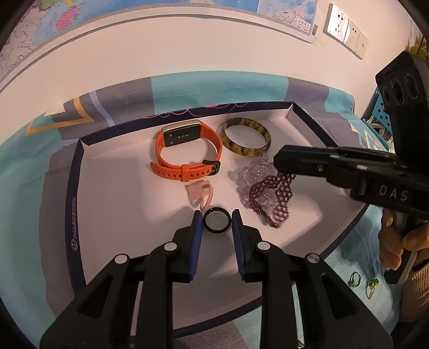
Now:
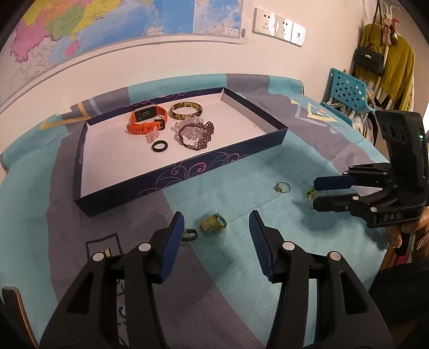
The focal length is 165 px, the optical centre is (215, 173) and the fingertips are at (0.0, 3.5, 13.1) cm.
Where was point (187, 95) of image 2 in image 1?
[247, 108]
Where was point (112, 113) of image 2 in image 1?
[124, 127]
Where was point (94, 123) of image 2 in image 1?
[94, 143]
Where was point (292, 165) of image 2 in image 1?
[365, 244]
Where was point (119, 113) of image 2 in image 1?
[137, 127]
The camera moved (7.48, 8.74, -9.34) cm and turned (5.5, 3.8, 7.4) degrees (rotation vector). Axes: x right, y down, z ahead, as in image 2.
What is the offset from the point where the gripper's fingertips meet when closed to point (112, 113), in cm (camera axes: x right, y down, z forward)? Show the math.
Match in image 1: (124, 127)
Lens distortion: too large to triangulate
Depth by eye ≈ 24.2 cm
Right of the camera ≈ -18.7 cm
Down from the camera ≈ -10.8 cm
From the fingertips = (right, down, depth) - fingertips = (-18.7, -10.8, 24.2) - (0.0, 3.5, 13.1) = (-18.7, -14.3, 11.1) cm
Would the fingertips close on that exact spot? no
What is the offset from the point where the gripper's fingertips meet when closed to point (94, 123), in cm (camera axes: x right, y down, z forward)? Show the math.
Match in image 1: (94, 143)
Lens distortion: too large to triangulate
Depth by eye ≈ 22.9 cm
Right of the camera ≈ -21.9 cm
Down from the camera ≈ -8.9 cm
From the fingertips = (right, down, depth) - fingertips = (-21.9, -8.9, 22.9) - (0.0, 3.5, 13.1) = (-21.9, -12.4, 9.8) cm
Would the fingertips close on that exact spot? no
